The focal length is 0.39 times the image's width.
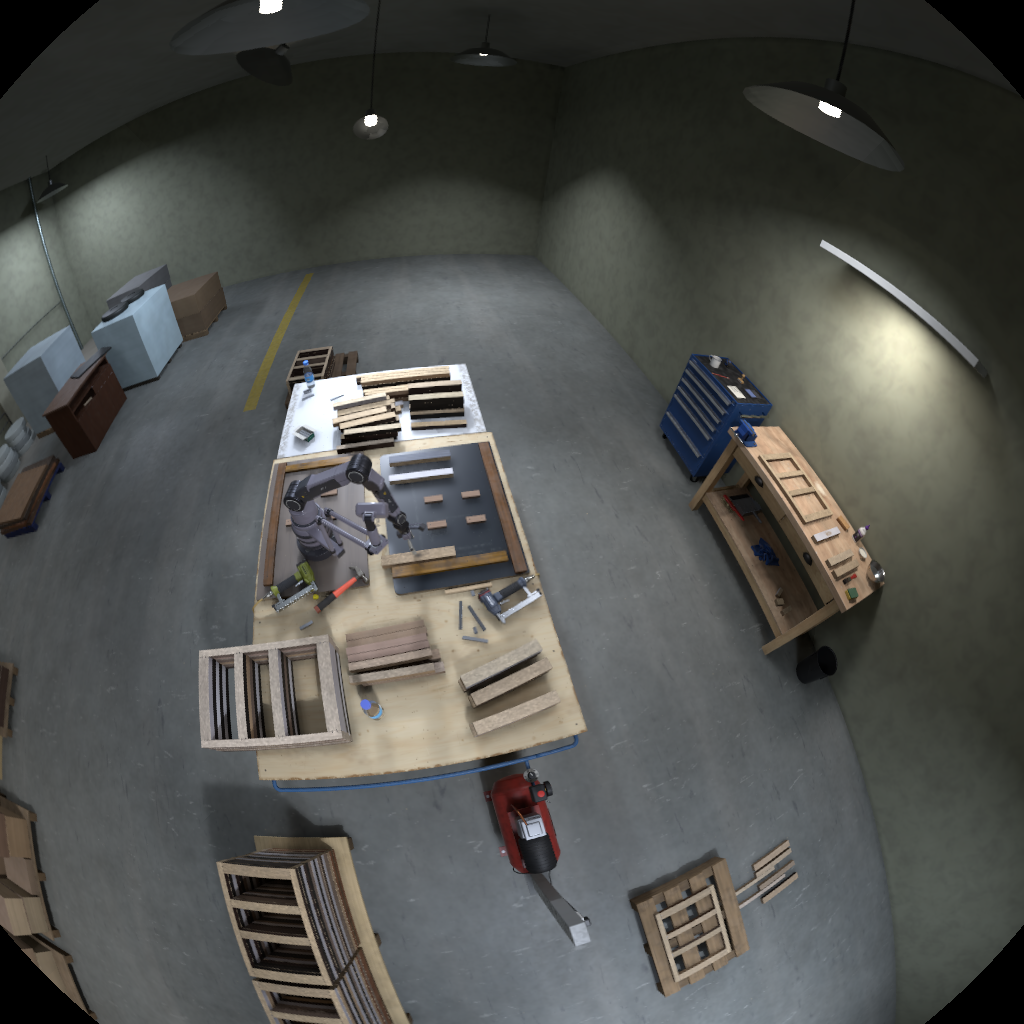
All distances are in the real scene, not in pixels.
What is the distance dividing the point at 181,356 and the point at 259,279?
2.874 meters

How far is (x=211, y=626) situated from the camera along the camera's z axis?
6.761 feet

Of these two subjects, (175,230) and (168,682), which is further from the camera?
(175,230)

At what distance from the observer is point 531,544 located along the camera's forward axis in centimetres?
278.3

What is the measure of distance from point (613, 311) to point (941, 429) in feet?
14.104

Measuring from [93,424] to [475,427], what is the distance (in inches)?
186.04

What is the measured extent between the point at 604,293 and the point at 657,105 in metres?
2.823

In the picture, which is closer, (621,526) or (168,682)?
(168,682)

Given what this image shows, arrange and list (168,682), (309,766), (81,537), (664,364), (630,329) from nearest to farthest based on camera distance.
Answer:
(309,766), (168,682), (81,537), (664,364), (630,329)

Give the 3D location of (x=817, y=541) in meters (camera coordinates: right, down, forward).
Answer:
(1.867, 0.180, 1.918)

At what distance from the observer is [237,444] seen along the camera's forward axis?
3050 millimetres

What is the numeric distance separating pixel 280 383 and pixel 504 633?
3739mm

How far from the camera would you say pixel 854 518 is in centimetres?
207.2

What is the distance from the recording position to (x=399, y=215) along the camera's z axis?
18.728 ft

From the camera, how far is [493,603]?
1.586 metres

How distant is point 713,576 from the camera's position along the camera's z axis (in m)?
2.780

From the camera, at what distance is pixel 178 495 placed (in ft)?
8.621

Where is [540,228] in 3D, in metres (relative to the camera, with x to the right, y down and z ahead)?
(0.566, -5.631, 6.469)

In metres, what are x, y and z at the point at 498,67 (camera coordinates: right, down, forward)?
(-0.229, -7.554, 3.641)

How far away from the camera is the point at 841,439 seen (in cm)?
210.2

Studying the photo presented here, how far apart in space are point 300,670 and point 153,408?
14.375 ft

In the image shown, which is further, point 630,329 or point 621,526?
point 630,329

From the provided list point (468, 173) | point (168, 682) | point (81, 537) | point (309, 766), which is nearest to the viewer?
point (309, 766)
